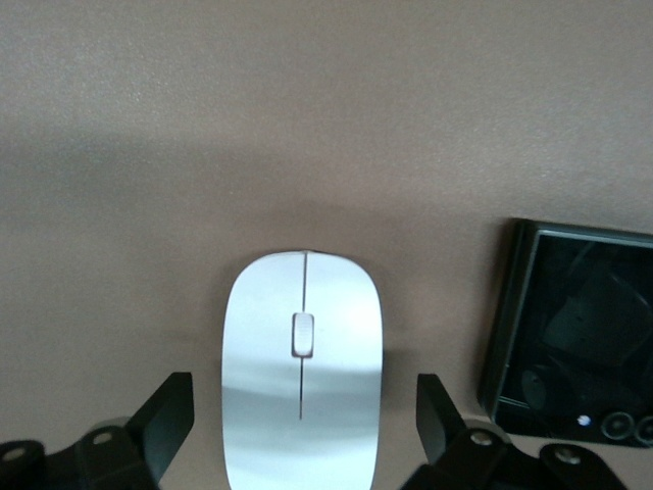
**Suppose the white mouse near (302, 377) and the phone near (572, 337) trade spots. Would the white mouse near (302, 377) then be the one farther right in the image?**
yes

**Scanning the photo from the right edge inward, does the phone near (572, 337) show up later than the white mouse near (302, 377)?**
no

